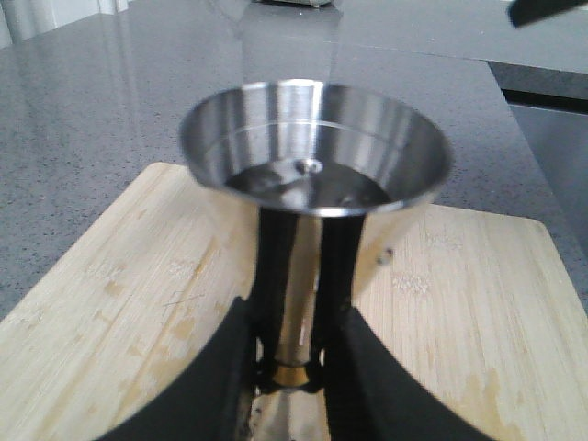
How does the arm need to move the fingertips, in the gripper frame, to reach the jigger at pixel (317, 172)? Use inches.
0.2 inches right, then 1.6 inches up, then 0.1 inches forward
